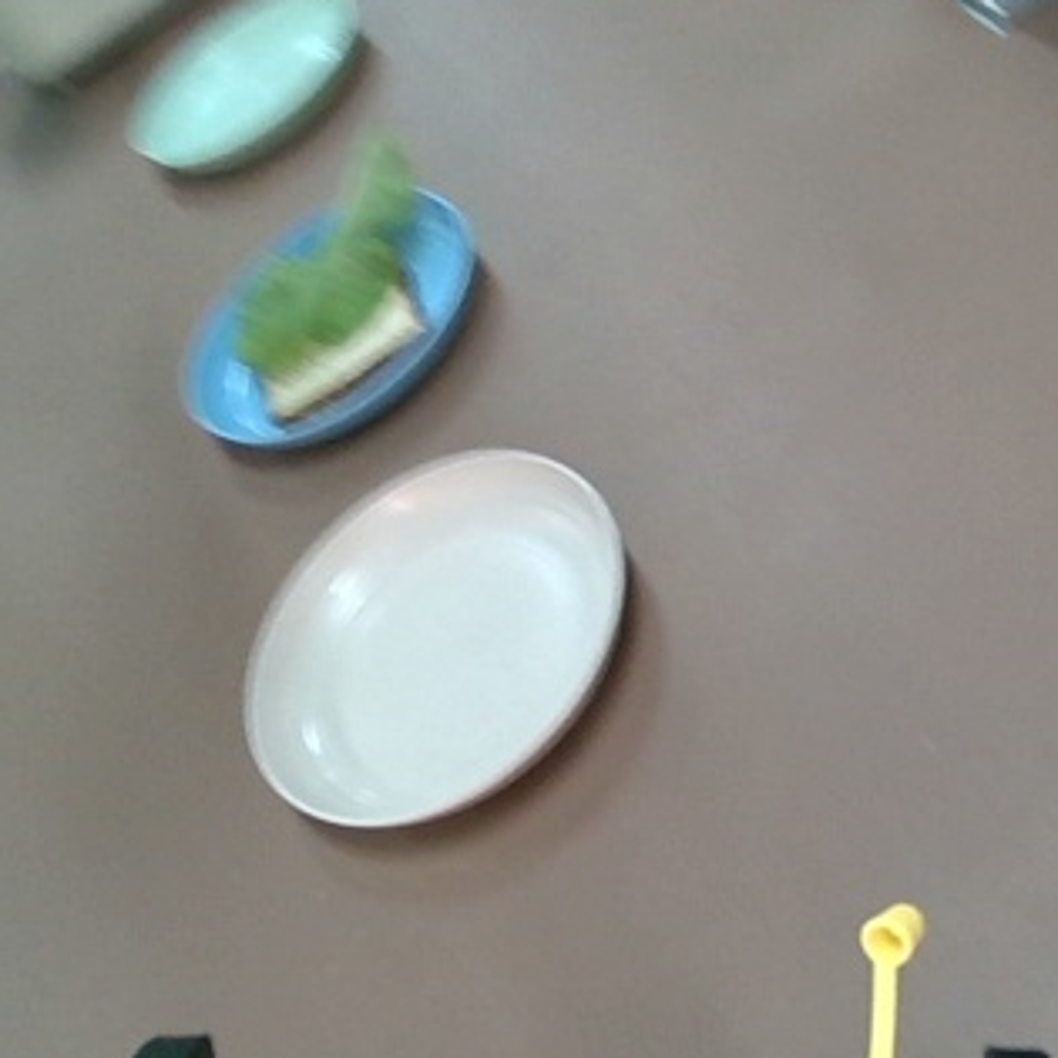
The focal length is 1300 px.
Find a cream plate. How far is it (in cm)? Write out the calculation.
Position in the image: (438, 639)
Opposite edges: (282, 796), (590, 487)
Size in pixels = √((590 − 282)² + (796 − 487)²) = 436 px
Actual size ≈ 19.8 cm
Distance = focal length × actual size ÷ size in pixels = 1300 × 19.8 ÷ 436 = 59.0 cm
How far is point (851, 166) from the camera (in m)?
0.691
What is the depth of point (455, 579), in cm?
63.4
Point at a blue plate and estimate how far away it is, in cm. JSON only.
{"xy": [223, 394], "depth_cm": 78.3}
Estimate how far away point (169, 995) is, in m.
0.573
